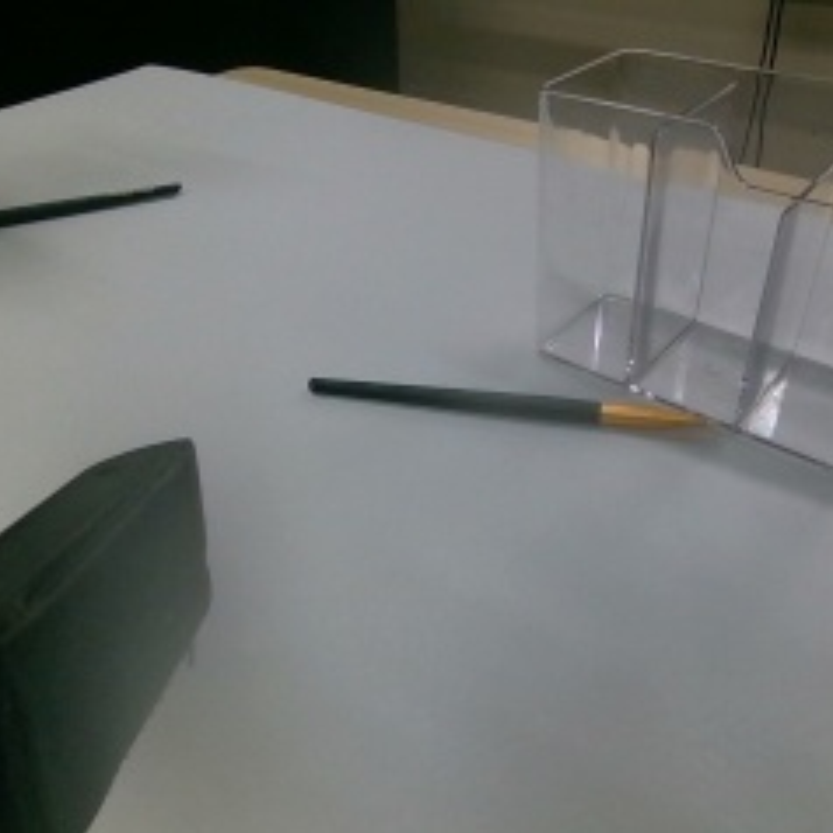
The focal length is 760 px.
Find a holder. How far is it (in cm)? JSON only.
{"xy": [761, 197], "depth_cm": 20.9}
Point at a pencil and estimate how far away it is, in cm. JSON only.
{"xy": [631, 414], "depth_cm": 26.2}
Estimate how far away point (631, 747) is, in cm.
17.6
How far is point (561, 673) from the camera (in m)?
0.191
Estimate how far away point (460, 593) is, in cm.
21.2
